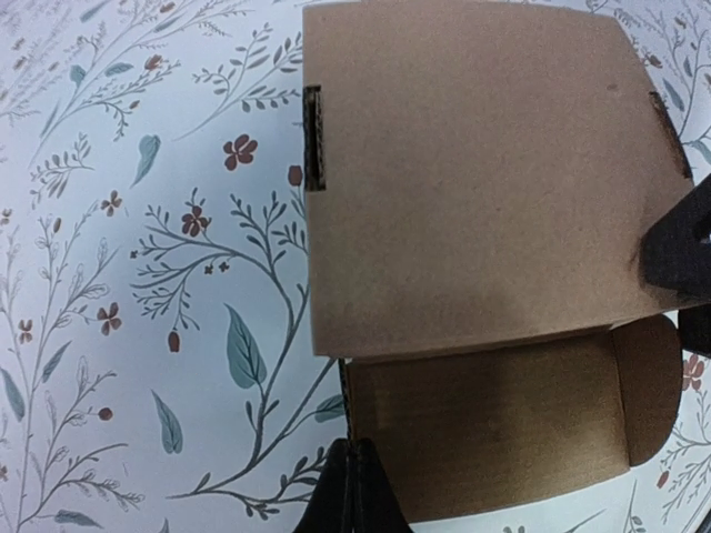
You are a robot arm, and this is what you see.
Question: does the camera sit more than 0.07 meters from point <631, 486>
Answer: Yes.

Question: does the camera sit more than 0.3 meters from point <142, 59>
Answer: No.

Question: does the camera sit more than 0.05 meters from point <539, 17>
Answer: Yes.

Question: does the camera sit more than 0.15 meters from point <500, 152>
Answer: No.

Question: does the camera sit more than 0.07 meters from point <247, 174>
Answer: Yes.

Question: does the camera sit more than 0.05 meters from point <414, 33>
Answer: Yes.

